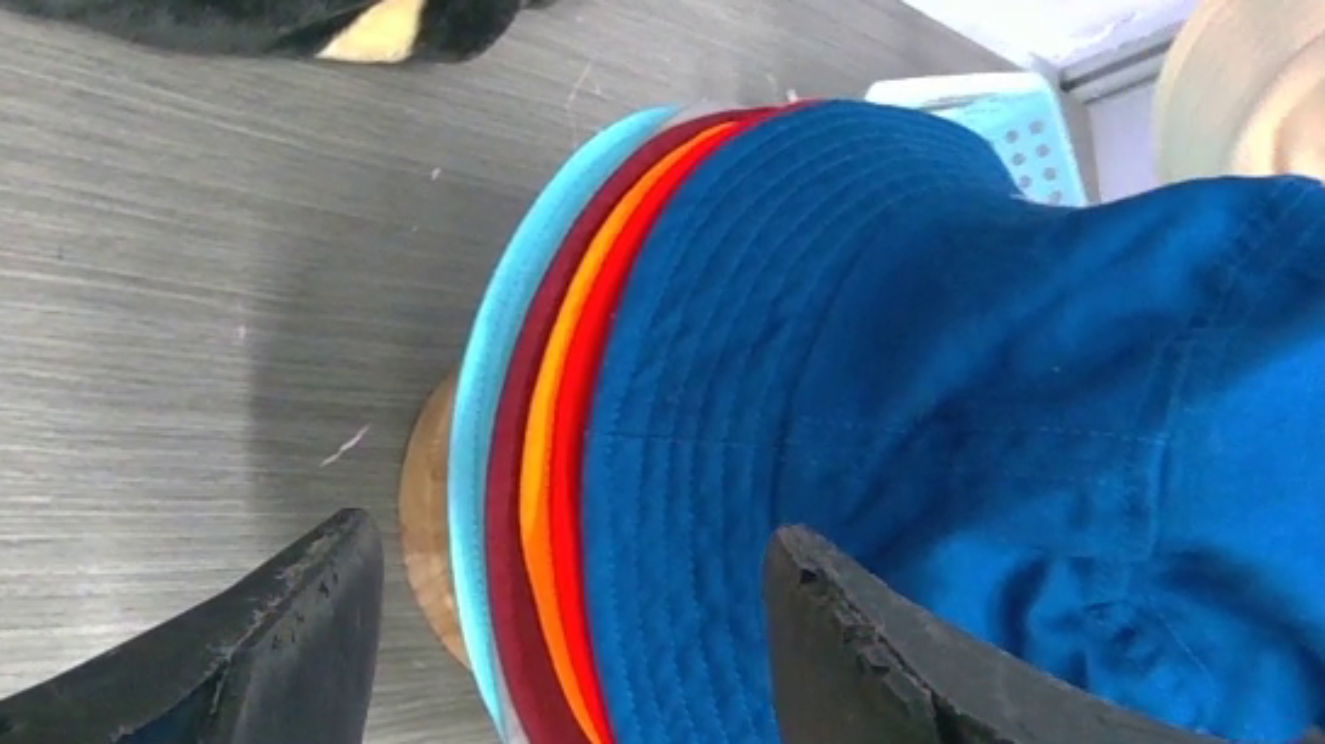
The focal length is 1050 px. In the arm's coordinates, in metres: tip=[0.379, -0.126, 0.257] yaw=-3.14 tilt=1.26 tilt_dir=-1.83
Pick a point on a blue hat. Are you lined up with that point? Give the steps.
Blue hat: pixel (1024, 390)
Spot straight below the gripper: (96, 644)
Error right in the picture: about 0.111 m
Error up in the picture: about 0.042 m
Picture right, in the arm's axes = (cos(yaw), sin(yaw)) = (cos(-3.14), sin(-3.14)) = (-1.000, -0.002)
Picture up, in the arm's axes = (-sin(yaw), cos(yaw)) = (0.002, -1.000)
Move = error right * picture right + error up * picture up = 0.111 * (-1.000, -0.002) + 0.042 * (0.002, -1.000) = (-0.111, -0.042) m
Goal = tip + move = (0.379, -0.126) + (-0.111, -0.042) = (0.268, -0.168) m
Distance to move = sqrt((-0.111)^2 + (-0.042)^2) = 0.119 m
Lined up (within 0.02 m)? 0.119 >= 0.02, so no
